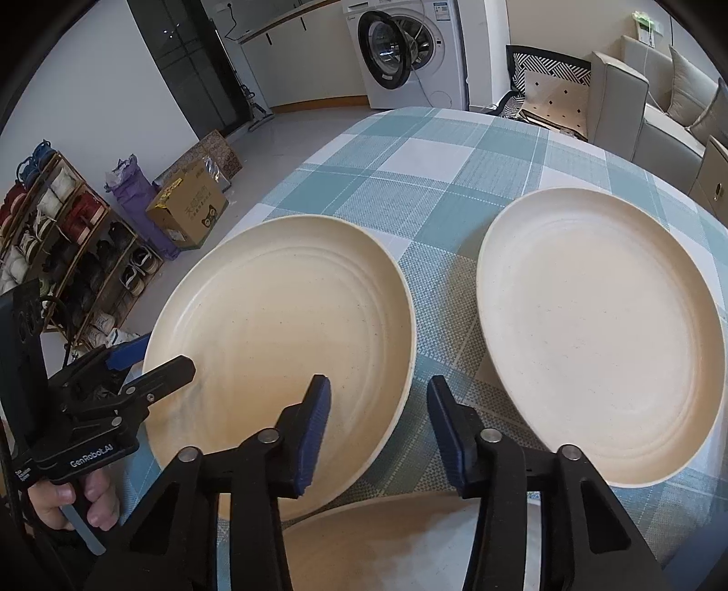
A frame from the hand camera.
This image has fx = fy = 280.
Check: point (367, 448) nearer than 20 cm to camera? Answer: yes
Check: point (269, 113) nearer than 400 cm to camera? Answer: yes
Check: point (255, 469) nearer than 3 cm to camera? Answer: no
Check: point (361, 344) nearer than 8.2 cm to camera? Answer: no
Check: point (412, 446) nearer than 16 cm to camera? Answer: yes
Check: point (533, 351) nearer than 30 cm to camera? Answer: yes
